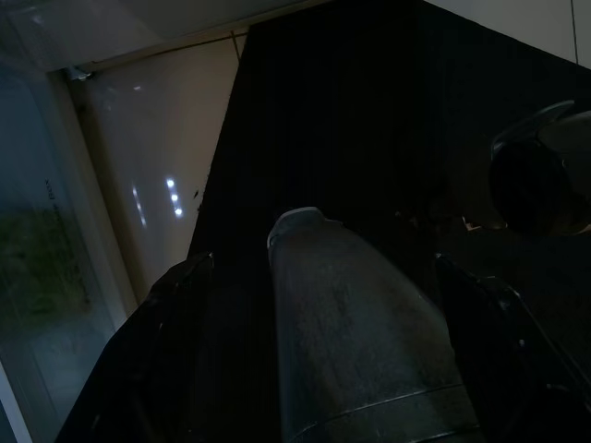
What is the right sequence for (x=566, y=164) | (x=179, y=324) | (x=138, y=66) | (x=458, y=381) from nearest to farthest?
1. (x=179, y=324)
2. (x=458, y=381)
3. (x=566, y=164)
4. (x=138, y=66)

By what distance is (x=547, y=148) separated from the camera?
0.807 ft

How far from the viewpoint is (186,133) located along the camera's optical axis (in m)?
0.580

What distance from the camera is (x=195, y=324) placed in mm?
92

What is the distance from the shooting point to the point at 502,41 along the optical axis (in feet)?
2.021

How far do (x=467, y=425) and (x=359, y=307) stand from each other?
51 mm

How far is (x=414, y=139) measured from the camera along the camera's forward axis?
0.620 meters

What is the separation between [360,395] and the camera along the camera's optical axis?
101 mm

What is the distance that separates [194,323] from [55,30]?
410 millimetres

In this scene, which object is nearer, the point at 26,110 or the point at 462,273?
the point at 462,273

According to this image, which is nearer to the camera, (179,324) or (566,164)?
(179,324)

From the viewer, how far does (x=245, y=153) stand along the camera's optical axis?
0.596m

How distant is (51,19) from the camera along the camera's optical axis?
34.1cm

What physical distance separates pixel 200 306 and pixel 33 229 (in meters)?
0.439

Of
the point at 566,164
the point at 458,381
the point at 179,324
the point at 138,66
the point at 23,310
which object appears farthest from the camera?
the point at 138,66

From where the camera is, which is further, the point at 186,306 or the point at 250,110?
the point at 250,110

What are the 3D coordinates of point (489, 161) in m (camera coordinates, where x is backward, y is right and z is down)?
(-0.307, 0.163, -0.052)

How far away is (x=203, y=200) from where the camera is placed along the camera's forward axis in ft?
1.971

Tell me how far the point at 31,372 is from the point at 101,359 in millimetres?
393

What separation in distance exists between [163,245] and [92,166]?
0.161m

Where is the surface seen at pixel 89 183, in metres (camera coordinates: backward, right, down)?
(-0.528, -0.300, -0.058)

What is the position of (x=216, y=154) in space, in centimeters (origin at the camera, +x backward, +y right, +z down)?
(-59.1, -12.8, -11.0)

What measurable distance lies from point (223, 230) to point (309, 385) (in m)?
0.517
